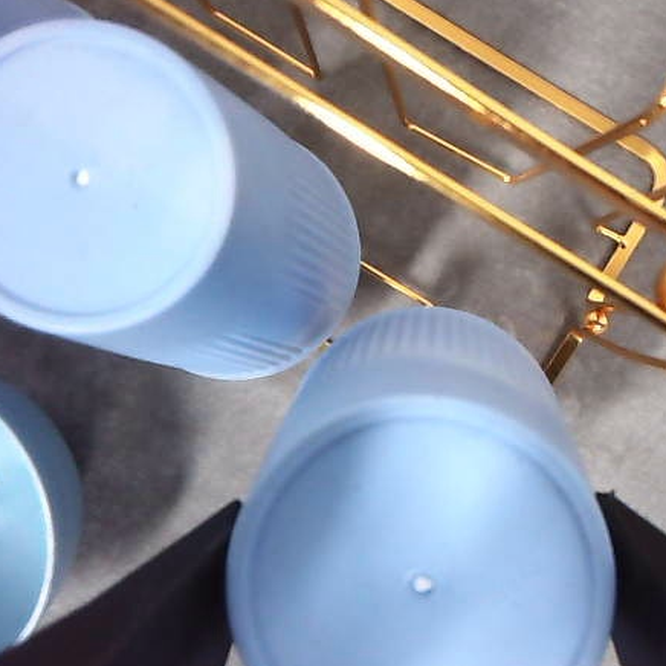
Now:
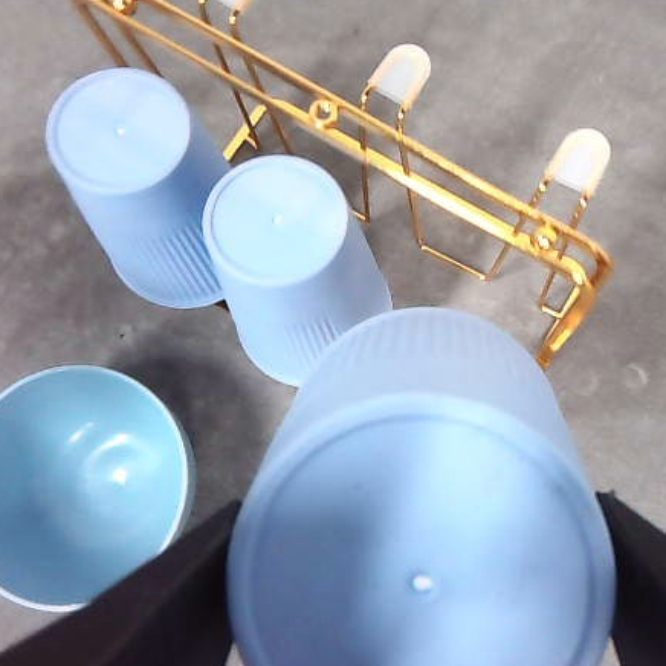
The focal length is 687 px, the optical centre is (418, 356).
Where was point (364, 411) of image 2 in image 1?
moved
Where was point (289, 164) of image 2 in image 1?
[91, 40]
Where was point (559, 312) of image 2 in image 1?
[623, 236]
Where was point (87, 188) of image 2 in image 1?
out of view
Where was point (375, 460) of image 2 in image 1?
moved
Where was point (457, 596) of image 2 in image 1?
moved
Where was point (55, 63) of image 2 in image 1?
out of view
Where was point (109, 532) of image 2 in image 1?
out of view
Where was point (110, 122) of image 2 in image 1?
out of view
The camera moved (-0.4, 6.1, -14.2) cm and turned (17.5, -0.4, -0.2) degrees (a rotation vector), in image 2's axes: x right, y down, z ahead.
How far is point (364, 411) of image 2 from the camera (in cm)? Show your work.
In image 1: it moved, so can't triangulate
Estimated depth ≈ 9.6 cm
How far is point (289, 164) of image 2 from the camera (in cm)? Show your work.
In image 1: (91, 40)
Lens distortion: small
With the camera's turn undone = (91, 40) rotated by (-17.5, 0.4, 0.2) degrees = (125, 269)
Parallax in x = 125 - 289 = -164 px
Pixels from centre = 125 - 418 = -293 px
Depth = (focal length × move right - pixels from centre × move ahead) / parallax = (687 × (-0.4) - (-293) × (-14.2)) / (-164) = (-274.8 - 4160.6) / (-164) = -4435.4 / (-164) = 27.0 cm
